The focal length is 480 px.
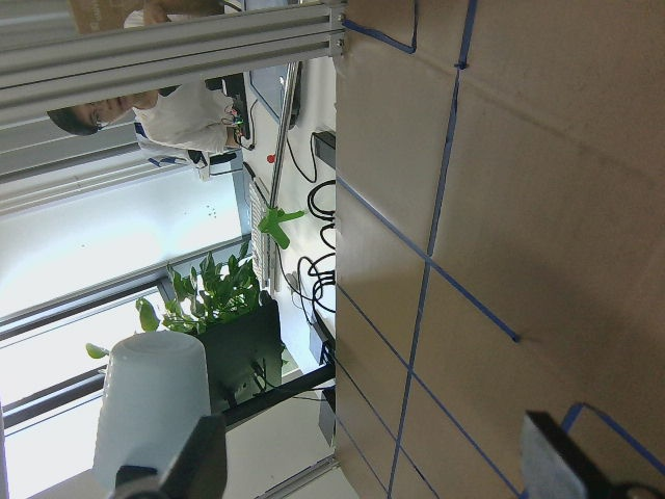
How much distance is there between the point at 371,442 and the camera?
1.079 meters

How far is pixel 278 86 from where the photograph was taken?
0.984 meters

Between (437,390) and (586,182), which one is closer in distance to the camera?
(586,182)

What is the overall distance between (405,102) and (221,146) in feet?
3.680

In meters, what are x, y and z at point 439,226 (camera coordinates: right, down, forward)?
(0.128, -0.029, 0.594)

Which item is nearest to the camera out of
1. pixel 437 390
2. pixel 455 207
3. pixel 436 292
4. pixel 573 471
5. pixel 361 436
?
pixel 573 471

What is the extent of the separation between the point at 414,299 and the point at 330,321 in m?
0.549

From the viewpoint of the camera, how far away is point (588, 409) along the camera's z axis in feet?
1.574

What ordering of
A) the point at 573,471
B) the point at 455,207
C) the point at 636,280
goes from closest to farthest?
the point at 573,471 < the point at 636,280 < the point at 455,207

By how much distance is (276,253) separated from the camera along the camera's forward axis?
4.888 ft

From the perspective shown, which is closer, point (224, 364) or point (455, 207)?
point (455, 207)

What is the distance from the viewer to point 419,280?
67.5 centimetres

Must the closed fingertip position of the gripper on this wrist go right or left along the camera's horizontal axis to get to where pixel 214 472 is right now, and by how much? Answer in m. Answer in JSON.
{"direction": "left", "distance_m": 0.045}

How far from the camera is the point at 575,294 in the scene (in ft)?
1.466

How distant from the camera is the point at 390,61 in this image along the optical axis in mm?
568

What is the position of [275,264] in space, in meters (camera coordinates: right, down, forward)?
(-0.186, 0.048, 1.529)

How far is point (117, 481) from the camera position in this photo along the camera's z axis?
0.977ft

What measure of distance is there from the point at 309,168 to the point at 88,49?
23.78 inches

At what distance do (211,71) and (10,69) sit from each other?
0.647ft

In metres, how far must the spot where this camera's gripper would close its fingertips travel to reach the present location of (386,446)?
0.926

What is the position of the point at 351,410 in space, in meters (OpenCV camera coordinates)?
(0.039, 0.372, 1.119)

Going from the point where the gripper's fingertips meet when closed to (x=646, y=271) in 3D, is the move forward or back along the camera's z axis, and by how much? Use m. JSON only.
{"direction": "forward", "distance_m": 0.218}

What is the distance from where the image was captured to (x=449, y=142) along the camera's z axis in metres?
0.527

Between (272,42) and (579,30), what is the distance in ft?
1.133

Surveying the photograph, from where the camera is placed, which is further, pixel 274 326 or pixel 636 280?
pixel 274 326

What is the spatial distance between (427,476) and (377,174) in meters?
0.565

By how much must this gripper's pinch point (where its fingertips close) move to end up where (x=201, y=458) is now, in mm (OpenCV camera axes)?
(-45, -6, -40)
